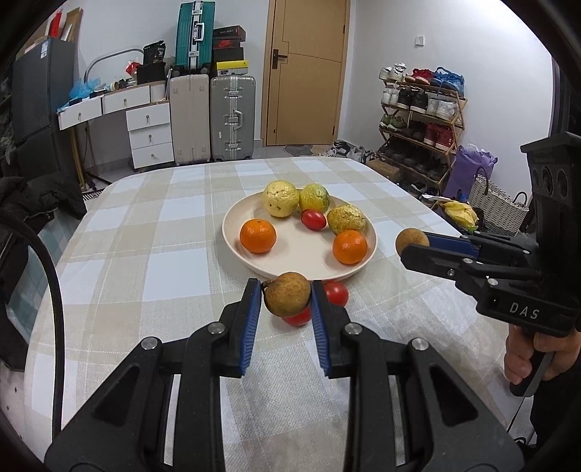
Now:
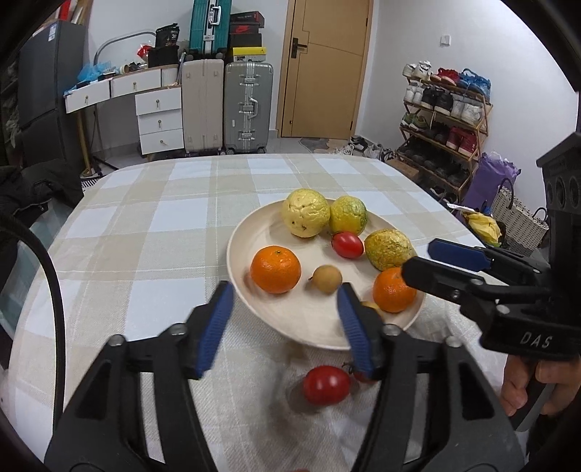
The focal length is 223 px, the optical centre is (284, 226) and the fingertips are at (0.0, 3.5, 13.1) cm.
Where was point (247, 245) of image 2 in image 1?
[236, 223]
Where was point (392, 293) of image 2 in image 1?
[346, 247]
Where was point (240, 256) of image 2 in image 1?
[232, 231]
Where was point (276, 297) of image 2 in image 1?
[258, 256]
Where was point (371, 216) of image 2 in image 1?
[334, 199]
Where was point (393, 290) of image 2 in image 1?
[347, 244]
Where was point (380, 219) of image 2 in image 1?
[341, 201]
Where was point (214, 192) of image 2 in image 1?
[209, 190]
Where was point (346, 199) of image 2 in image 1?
[311, 186]
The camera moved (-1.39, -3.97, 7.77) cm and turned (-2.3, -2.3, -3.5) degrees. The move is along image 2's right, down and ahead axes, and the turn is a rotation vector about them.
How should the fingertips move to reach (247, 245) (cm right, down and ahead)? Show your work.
Match in image 1: (236, 223)
Lens distortion: small
Without the rotation = (236, 223) rotated by (2.3, 2.3, 3.5) degrees = (246, 211)
Disparity in y = 211 - 245 = -34 px
Pixels from centre = 211 - 226 = -15 px
Depth = (focal length * move down - pixels from centre * move ahead) / disparity = (223 * (-3.97) - (-15) * 7.77) / (-34) = (-885.31 - (-116.55)) / (-34) = -768.76 / (-34) = 22.6 cm
Right of the camera = (x - centre x) * depth / focal length = (247 - 284) * 22.6 / 223 = -3.7 cm
Down from the camera = (y - centre y) * depth / focal length = (245 - 226) * 22.6 / 223 = 1.9 cm
Offset = (right, down, depth) - fingertips = (-3.7, 1.9, 22.6) - (0.0, 3.5, 13.1) = (-3.7, -1.6, 9.5) cm
Between the fingers? no
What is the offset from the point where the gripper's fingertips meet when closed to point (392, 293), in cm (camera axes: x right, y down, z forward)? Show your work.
Match in image 1: (346, 247)
Lens distortion: too large to triangulate
Estimated depth: about 16.9 cm
Right of the camera: about 9.3 cm
Down from the camera: about 5.8 cm
Offset = (right, down, depth) - fingertips = (9.3, 5.8, 16.9) - (0.0, 3.5, 13.1) = (9.3, 2.3, 3.8) cm
Between the fingers? no
